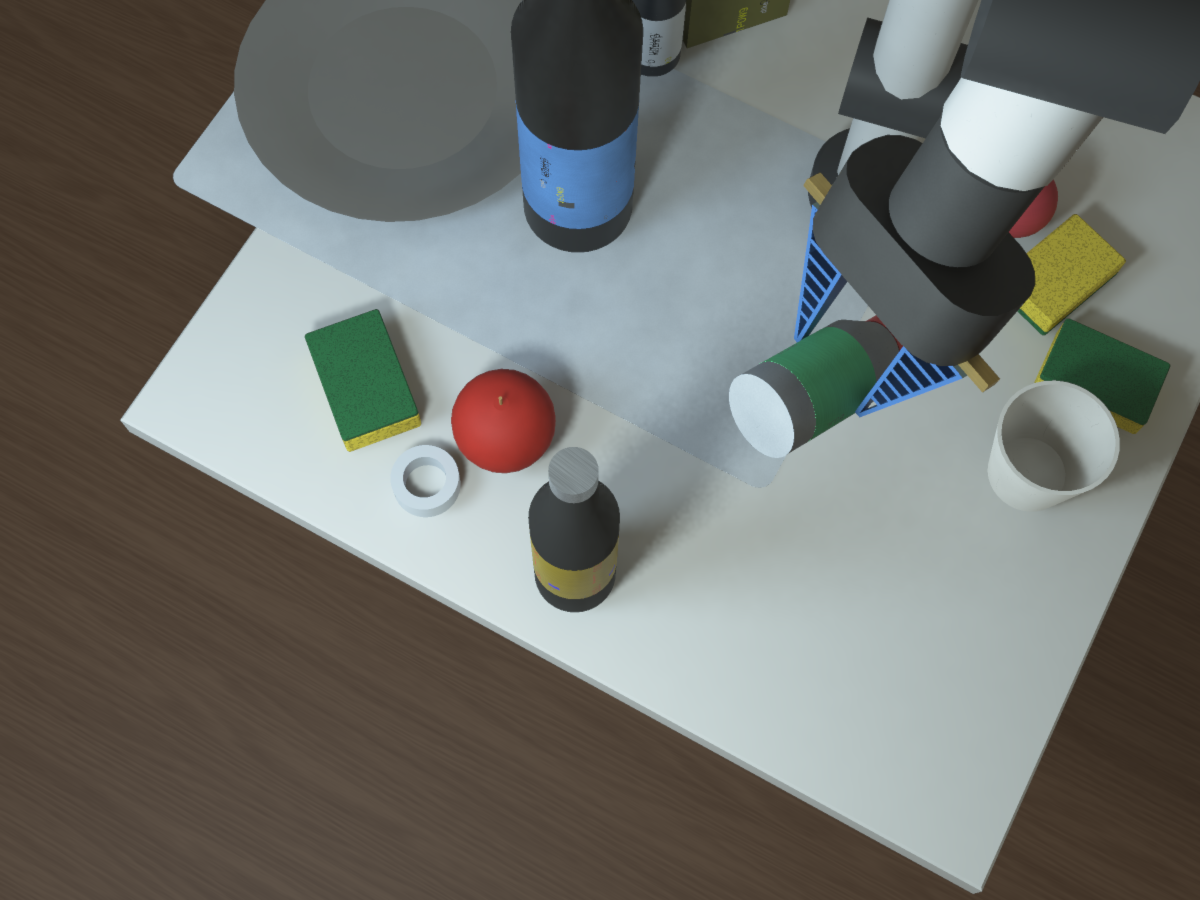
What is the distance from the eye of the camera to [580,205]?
113.9 centimetres

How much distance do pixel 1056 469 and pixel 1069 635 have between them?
0.127 m

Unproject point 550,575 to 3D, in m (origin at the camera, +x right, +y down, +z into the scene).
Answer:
(-0.034, 0.085, 1.033)

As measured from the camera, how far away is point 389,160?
1.233 metres

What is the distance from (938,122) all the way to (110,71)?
5.777 feet

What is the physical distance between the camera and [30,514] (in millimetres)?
1902

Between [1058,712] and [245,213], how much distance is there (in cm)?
73.1

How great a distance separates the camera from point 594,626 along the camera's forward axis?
43.65 inches

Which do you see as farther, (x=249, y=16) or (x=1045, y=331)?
(x=249, y=16)

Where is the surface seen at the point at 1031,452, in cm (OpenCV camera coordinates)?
(32.7, 0.2, 115.4)

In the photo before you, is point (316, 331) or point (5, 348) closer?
point (316, 331)

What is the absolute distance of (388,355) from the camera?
1.147 metres

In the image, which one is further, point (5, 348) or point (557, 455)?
point (5, 348)

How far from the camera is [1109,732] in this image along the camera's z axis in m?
1.825

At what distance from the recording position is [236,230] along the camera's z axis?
2.040m

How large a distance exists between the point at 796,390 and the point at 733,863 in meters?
1.159

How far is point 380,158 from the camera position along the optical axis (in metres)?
1.233
